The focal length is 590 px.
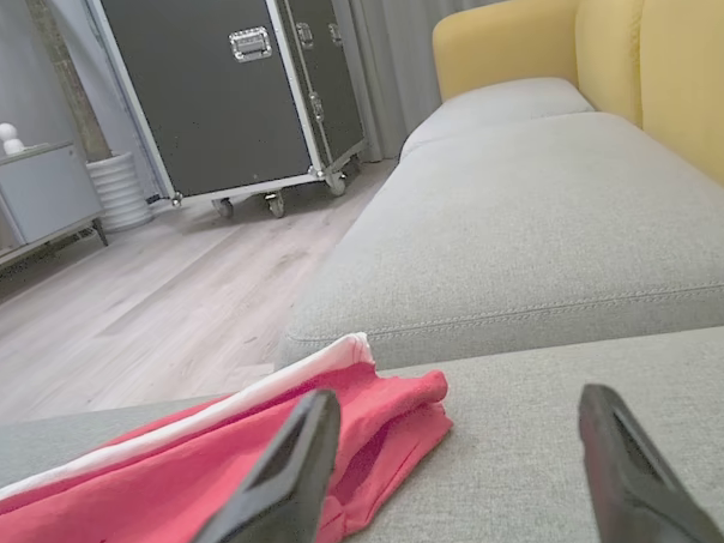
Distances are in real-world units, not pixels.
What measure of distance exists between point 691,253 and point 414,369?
1.051ft

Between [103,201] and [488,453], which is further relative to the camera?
[103,201]

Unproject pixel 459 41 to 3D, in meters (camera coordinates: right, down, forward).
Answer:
(0.422, -0.968, 2.627)

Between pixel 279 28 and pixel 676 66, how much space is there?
5.820 ft

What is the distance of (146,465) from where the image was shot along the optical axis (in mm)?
278

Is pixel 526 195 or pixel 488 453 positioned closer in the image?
pixel 488 453

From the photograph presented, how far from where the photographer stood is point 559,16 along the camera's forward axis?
244.9 centimetres

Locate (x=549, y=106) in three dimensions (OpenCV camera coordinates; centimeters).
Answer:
(54.5, -47.9, 173.6)

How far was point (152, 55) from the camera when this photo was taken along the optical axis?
103.72 inches

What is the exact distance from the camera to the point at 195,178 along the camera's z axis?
9.144 feet

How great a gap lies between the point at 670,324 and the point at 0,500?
511 mm

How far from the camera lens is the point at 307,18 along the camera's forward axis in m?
2.830

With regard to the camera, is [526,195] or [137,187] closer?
[526,195]

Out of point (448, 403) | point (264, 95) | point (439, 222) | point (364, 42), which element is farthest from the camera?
point (364, 42)

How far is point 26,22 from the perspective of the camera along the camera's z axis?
336.1 cm

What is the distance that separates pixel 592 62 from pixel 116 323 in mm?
1725

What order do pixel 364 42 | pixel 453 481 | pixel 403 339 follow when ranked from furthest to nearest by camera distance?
1. pixel 364 42
2. pixel 403 339
3. pixel 453 481

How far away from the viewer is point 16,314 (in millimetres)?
2315

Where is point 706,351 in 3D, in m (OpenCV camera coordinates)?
(0.211, 0.047, 0.334)

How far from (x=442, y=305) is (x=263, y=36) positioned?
220.2cm

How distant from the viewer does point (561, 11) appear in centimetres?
244.5

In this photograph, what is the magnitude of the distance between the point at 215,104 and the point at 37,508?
256.3 centimetres

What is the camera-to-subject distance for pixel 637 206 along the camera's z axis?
661 mm
